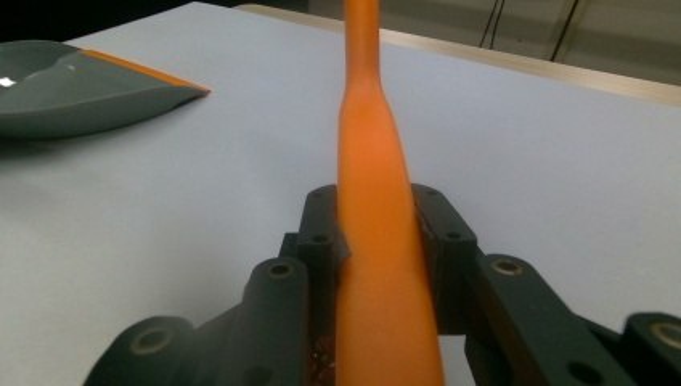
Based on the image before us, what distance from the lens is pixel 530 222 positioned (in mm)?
184

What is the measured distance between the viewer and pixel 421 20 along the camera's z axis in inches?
53.51

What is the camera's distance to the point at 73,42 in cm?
39.5

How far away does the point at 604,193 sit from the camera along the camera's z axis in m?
0.201

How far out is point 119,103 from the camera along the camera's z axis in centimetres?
24.2

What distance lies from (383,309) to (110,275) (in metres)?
0.146

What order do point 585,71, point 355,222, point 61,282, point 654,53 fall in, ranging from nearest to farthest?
point 355,222 → point 61,282 → point 585,71 → point 654,53

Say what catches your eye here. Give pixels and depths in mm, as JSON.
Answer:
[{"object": "handle", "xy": [378, 209], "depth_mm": 89}]

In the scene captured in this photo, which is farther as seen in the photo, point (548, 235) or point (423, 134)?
point (423, 134)

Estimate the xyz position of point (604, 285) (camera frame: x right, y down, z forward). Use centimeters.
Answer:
(11.9, 4.2, 15.6)

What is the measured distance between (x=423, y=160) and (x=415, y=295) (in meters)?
0.160

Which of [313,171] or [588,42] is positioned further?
[588,42]

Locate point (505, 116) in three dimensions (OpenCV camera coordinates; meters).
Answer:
(0.126, -0.058, 0.266)

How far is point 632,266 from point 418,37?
0.372 m

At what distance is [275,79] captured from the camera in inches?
12.50

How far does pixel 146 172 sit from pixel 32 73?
0.209 metres

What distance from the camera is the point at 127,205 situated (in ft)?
0.646

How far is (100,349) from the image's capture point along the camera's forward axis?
0.446 feet
